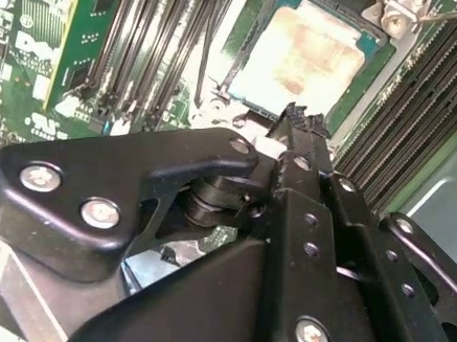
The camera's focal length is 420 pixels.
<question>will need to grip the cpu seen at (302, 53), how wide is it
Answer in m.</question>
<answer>0.044 meters</answer>
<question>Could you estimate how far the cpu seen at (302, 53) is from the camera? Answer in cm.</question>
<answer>17.2 centimeters</answer>
